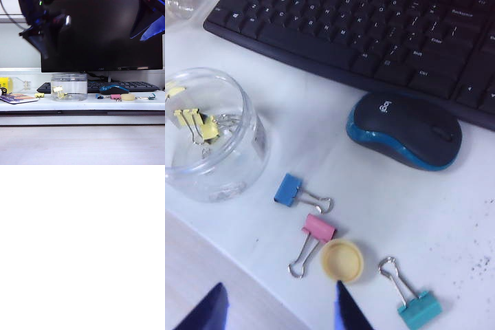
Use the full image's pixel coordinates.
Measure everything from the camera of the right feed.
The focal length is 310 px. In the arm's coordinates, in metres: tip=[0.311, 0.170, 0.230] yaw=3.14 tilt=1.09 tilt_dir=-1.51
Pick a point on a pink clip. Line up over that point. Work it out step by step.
Pink clip: pixel (319, 227)
Spot straight below the gripper: (327, 324)
Offset right in the image ≈ -0.005 m
Offset up in the image ≈ 0.068 m
Image right, in the arm's axes = (cos(yaw), sin(yaw)) = (cos(3.14), sin(3.14)) = (-1.000, 0.002)
Image up, in the arm's axes = (-sin(yaw), cos(yaw)) = (-0.002, -1.000)
Move = offset right · image right + offset up · image up = -0.005 · (-1.000, 0.002) + 0.068 · (-0.002, -1.000) = (0.005, -0.068) m
Goal = tip + move = (0.311, 0.170) + (0.005, -0.068) = (0.316, 0.102) m
Distance to move = √(0.005² + (-0.068)²) = 0.068 m
Lined up already (within 0.02 m)? 0.068 ≥ 0.02, so no
